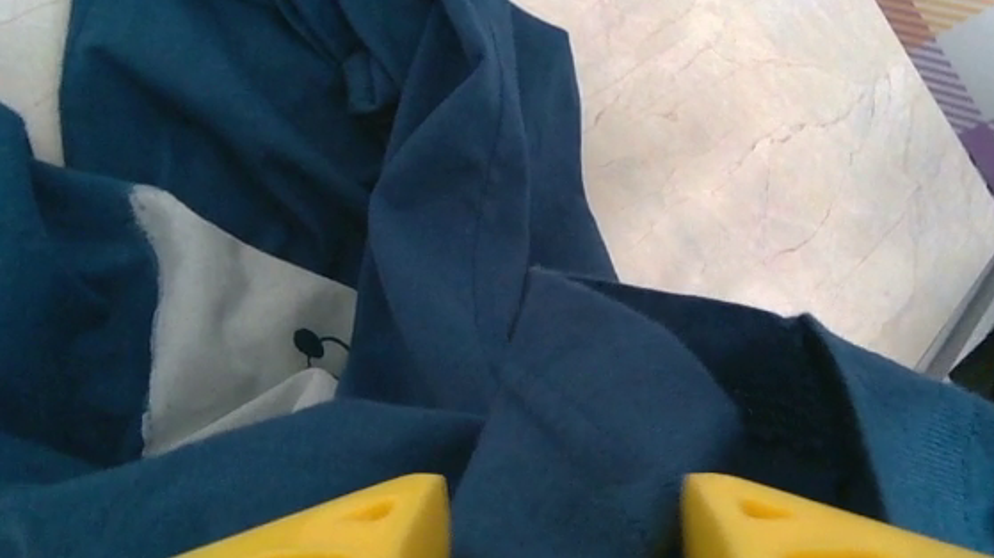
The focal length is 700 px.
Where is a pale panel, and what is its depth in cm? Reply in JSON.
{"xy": [223, 326], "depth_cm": 23.2}
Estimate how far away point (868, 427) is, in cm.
8.8
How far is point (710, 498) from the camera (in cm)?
8.1
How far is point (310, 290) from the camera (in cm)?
26.1
